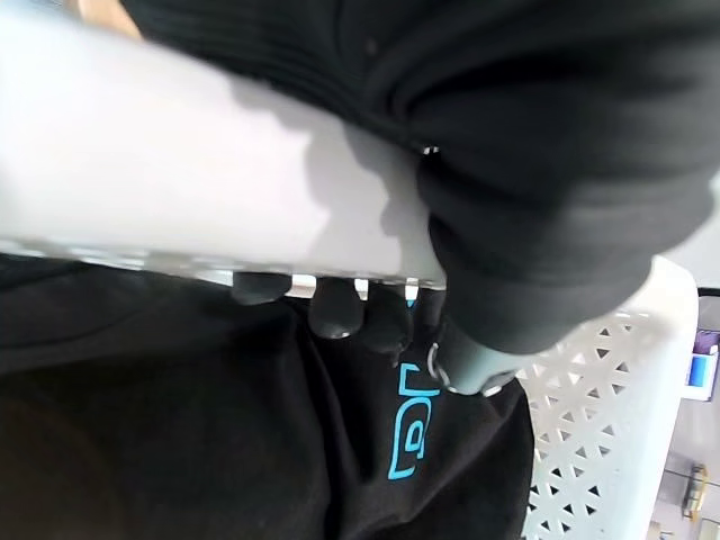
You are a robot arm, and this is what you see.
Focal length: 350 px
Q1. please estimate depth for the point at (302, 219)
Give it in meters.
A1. 0.063 meters.

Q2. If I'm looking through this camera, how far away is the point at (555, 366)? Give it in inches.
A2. It's 8.7 inches away.

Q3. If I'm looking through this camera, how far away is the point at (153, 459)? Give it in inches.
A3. The camera is 4.8 inches from the point at (153, 459).

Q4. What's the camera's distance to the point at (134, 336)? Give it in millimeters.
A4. 133 millimeters or so.

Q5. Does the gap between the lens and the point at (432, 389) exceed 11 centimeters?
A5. Yes.

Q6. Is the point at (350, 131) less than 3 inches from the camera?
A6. Yes.

